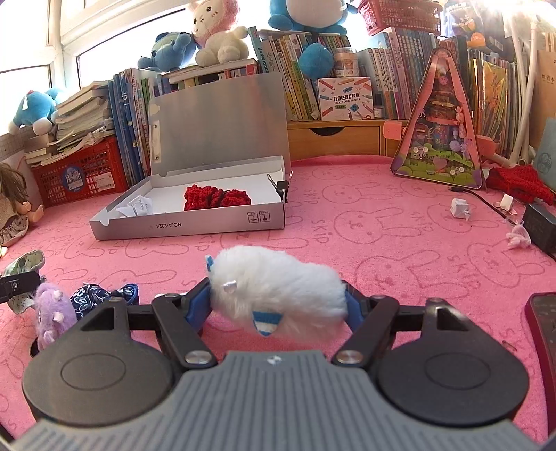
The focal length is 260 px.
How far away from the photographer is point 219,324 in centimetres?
19.5

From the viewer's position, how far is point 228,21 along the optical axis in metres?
0.494

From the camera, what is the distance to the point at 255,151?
0.519 metres

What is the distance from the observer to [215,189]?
0.334 m

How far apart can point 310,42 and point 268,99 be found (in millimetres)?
190

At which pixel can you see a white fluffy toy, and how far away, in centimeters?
(278, 288), 11.1 centimeters

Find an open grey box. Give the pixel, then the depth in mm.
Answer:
(195, 226), 320 mm

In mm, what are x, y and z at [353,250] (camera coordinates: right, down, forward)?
(83, 32, 265)

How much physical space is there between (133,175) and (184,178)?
0.174 meters

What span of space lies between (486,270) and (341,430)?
0.865 feet

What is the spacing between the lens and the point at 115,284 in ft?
0.807

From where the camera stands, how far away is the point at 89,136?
43.0 cm

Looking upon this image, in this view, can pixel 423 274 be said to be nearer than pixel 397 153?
Yes

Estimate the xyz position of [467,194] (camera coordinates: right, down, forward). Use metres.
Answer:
(0.328, -0.045, 0.351)

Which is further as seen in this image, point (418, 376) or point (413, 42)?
point (413, 42)

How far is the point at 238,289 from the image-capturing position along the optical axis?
113 millimetres

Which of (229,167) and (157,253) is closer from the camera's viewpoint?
(157,253)

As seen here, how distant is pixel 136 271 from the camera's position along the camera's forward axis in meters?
0.266

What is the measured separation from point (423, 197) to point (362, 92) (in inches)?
10.95
